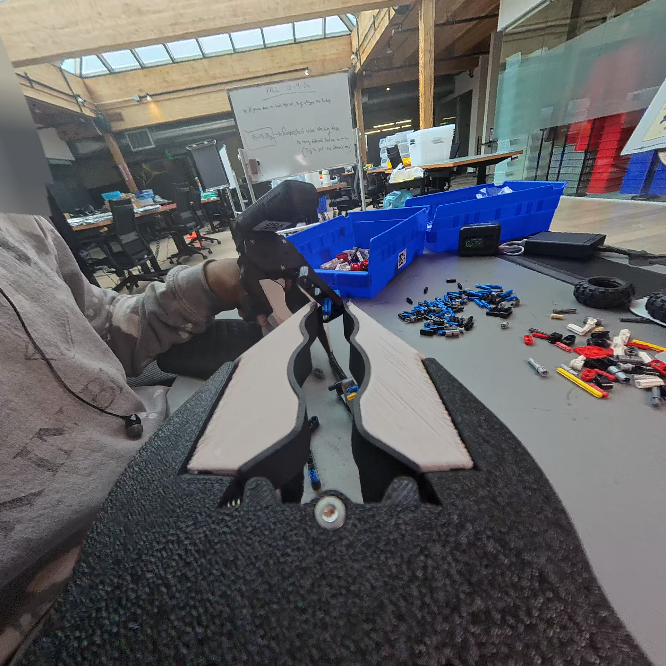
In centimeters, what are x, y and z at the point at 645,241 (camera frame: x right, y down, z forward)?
(246.8, -72.2, 220.8)

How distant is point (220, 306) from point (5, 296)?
20.0 centimetres

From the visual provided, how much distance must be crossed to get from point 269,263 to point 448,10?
23.232 feet

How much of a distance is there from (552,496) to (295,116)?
267.5 centimetres

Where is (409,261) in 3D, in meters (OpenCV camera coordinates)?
(0.163, -0.152, 0.595)

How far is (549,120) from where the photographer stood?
420.7cm

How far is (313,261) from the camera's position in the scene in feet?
2.076

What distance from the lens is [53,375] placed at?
21.3cm

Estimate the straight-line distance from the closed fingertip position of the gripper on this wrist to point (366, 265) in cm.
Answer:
45.8

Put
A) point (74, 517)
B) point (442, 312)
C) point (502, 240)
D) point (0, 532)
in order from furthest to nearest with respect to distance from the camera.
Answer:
point (502, 240) → point (442, 312) → point (74, 517) → point (0, 532)

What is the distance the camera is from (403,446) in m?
0.068

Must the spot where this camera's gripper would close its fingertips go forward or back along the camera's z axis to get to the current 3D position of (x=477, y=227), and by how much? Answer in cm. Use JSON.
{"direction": "forward", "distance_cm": 40.4}

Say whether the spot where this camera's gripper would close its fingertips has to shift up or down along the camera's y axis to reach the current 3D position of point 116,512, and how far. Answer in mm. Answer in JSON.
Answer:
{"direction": "down", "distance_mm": 50}

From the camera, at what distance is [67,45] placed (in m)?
3.833

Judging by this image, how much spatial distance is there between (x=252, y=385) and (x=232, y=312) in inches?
19.23

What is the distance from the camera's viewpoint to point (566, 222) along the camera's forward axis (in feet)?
10.133

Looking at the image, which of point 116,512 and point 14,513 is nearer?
point 116,512

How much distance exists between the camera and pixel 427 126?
4.674 metres

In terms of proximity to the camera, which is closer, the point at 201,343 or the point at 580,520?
the point at 580,520

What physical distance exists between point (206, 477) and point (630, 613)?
0.207m

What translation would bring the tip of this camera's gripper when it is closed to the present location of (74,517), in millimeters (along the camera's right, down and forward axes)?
(-169, 135, 30)

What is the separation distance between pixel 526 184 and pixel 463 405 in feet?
2.810

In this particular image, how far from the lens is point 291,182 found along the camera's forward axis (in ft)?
0.878

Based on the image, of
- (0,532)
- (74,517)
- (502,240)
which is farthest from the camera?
(502,240)

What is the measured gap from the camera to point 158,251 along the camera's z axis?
4.660 m

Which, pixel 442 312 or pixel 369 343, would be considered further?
pixel 442 312

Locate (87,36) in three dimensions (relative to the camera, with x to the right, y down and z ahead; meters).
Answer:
(-3.380, -4.072, 3.843)
